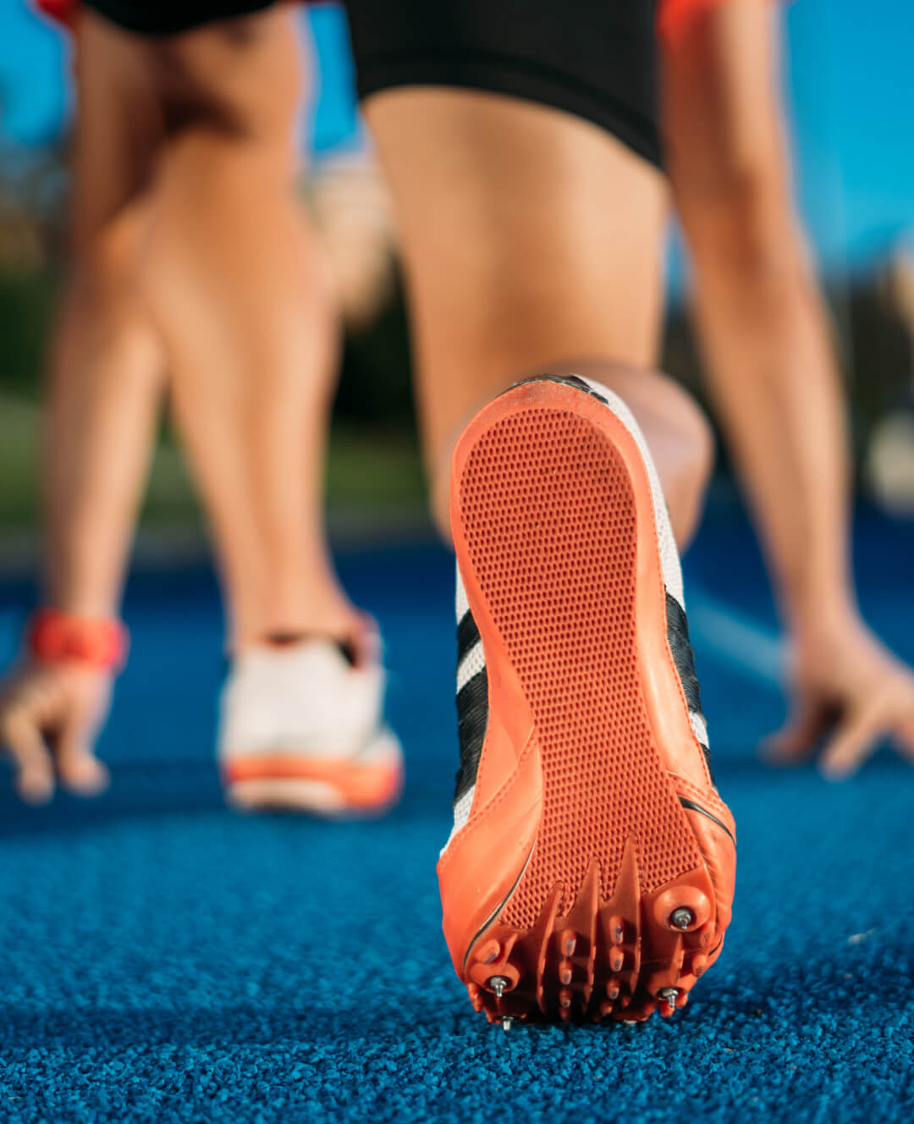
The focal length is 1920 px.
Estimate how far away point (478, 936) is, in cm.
70.3
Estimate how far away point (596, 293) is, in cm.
80.0
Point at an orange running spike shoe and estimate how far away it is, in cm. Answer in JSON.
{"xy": [577, 726], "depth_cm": 71.1}
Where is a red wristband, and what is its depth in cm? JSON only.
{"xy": [78, 640], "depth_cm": 119.1}
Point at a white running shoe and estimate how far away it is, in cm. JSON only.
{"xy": [308, 727], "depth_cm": 106.1}
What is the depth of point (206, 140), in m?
1.125
